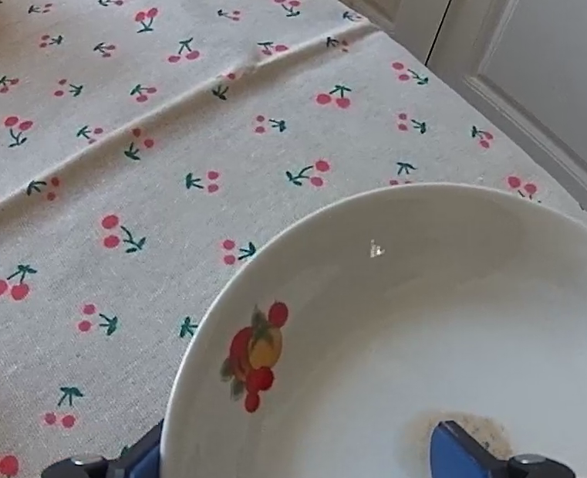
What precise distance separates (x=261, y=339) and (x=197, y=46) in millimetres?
156

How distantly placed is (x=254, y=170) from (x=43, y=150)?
0.279 ft

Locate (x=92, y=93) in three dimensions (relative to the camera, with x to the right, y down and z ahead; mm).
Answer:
(-87, -64, 234)

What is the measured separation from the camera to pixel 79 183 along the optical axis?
205mm

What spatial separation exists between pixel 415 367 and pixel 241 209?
84 millimetres

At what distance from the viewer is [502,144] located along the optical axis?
24.6cm

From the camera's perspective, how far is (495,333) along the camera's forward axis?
0.578 ft

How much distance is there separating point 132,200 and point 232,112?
5.8cm

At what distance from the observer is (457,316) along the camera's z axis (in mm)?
177

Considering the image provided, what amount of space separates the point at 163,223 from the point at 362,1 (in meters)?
0.836

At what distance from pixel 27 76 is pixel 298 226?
16.2 centimetres

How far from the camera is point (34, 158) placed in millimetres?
210

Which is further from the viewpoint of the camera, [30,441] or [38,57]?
[38,57]

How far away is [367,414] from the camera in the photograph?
0.161 metres

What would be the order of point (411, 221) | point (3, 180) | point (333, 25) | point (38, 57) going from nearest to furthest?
1. point (411, 221)
2. point (3, 180)
3. point (38, 57)
4. point (333, 25)

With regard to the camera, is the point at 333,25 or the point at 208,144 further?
the point at 333,25

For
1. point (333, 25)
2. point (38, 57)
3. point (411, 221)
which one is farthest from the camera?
point (333, 25)

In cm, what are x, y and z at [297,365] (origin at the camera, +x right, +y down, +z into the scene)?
(0.1, 3.6, 16.0)

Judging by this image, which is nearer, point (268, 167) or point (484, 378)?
point (484, 378)

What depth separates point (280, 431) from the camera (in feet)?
0.499

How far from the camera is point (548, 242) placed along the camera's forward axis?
0.572 feet

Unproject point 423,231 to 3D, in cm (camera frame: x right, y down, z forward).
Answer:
(4.0, -0.3, 17.4)

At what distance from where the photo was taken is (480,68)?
80.9cm
